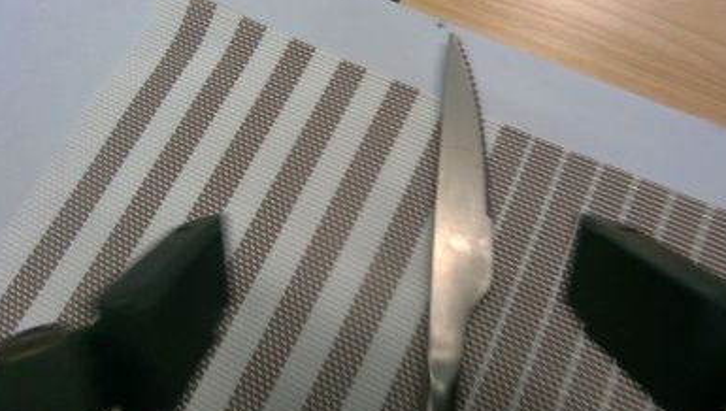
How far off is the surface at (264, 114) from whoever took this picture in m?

0.161 m

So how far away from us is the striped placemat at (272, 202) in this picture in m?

0.151 m

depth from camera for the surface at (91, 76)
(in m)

0.166 m

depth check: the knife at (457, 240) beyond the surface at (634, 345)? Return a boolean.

true

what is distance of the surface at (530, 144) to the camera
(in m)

0.157 m

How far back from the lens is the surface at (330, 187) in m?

0.153 m

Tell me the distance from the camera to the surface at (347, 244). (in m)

0.147 m

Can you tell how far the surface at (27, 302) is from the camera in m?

0.141 m

